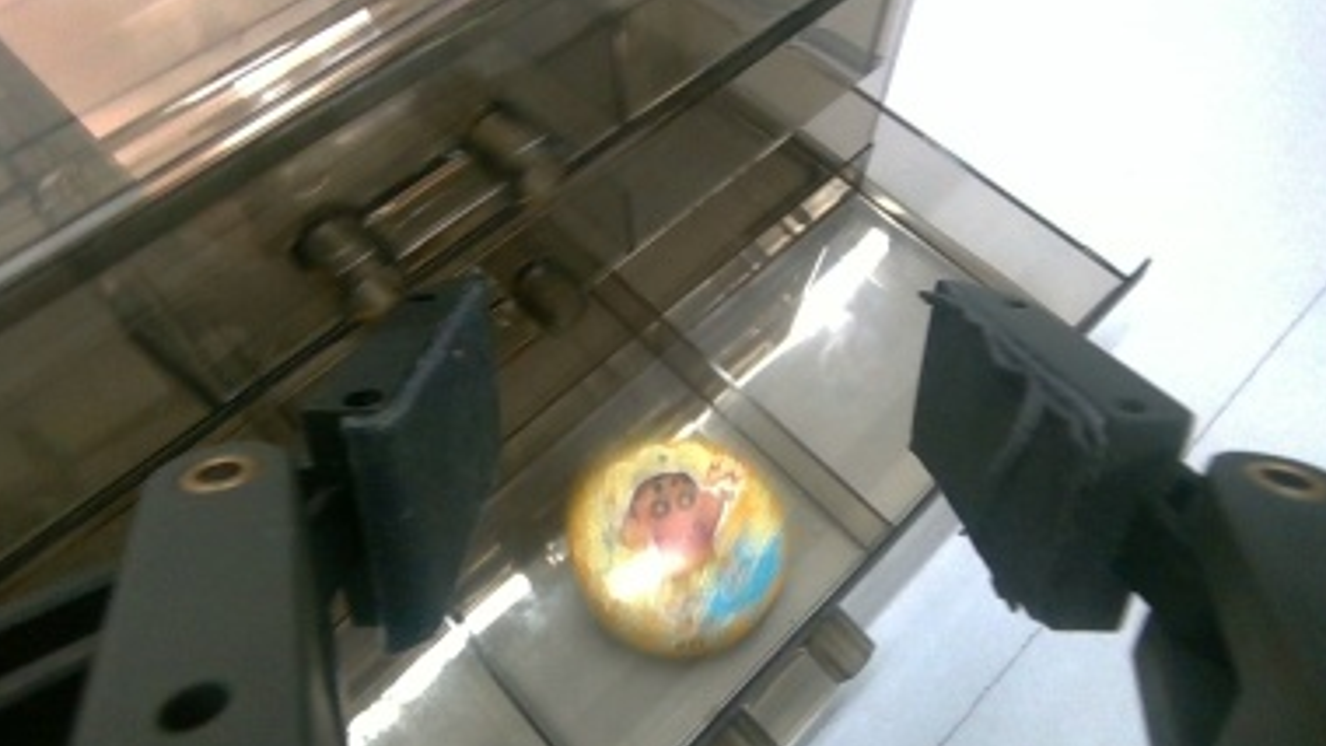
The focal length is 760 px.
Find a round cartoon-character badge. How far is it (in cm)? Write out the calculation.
Position in the image: (676, 509)
Edges: (675, 443), (675, 653)
Size in pixels = 653 − 443 = 210 px
True size ≈ 4.1 cm
Depth = focal length × true size ÷ size in pixels = 760 × 4.1 ÷ 210 = 14.8 cm
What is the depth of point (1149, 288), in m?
0.18
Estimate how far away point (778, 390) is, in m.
0.17
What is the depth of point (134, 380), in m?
0.09
